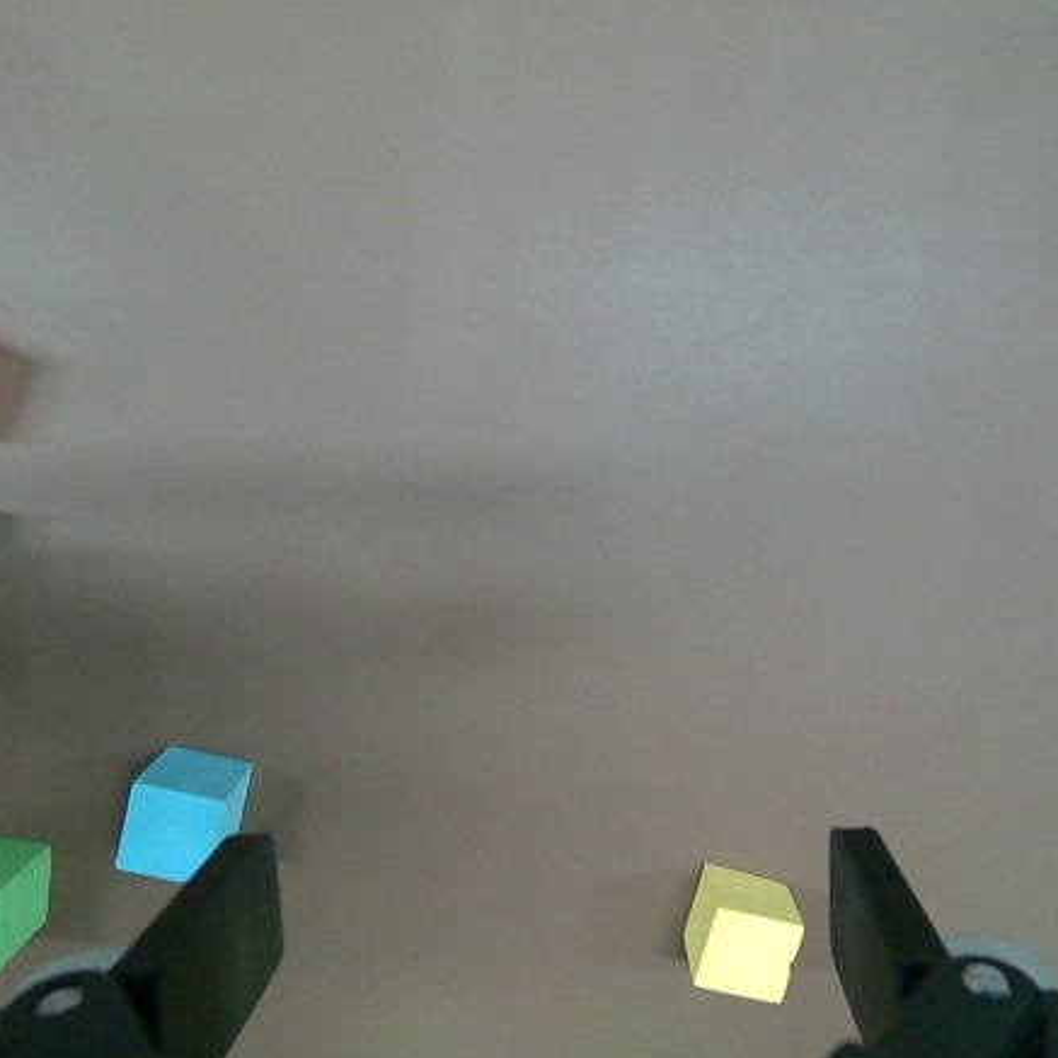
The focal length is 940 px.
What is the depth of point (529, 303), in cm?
61.8
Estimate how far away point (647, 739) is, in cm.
66.3
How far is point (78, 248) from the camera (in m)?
0.600
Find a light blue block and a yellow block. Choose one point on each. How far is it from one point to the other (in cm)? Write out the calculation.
Light blue block: pixel (190, 792), depth ≈ 59.6 cm
Yellow block: pixel (744, 930), depth ≈ 62.4 cm
Offset across the image ≈ 37.2 cm
Depth offset = 62.4 − 59.6 = 2.8 cm
Distance = √(offset across the image² + depth offset²) = √(37.2² + 2.8²) = 37.3 cm
